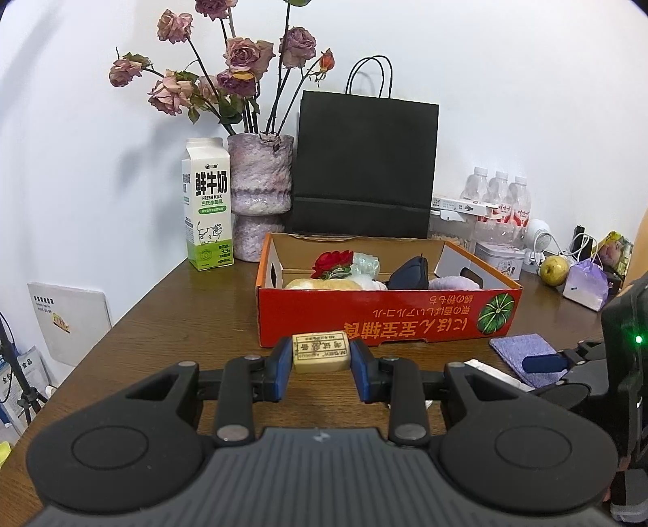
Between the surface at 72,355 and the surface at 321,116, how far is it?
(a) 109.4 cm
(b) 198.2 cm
(a)
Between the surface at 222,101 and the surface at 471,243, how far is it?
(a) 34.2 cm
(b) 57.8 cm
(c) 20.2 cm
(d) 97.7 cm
(b)
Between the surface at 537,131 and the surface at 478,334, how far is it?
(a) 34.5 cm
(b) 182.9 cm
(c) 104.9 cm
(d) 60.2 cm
(d)
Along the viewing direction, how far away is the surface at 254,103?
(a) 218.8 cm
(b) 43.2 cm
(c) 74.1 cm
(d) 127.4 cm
(b)
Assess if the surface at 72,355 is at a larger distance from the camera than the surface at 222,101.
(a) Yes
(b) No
(a)
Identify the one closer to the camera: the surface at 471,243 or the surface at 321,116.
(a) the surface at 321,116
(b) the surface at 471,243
(a)
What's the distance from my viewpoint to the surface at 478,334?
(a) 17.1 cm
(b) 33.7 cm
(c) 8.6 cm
(b)
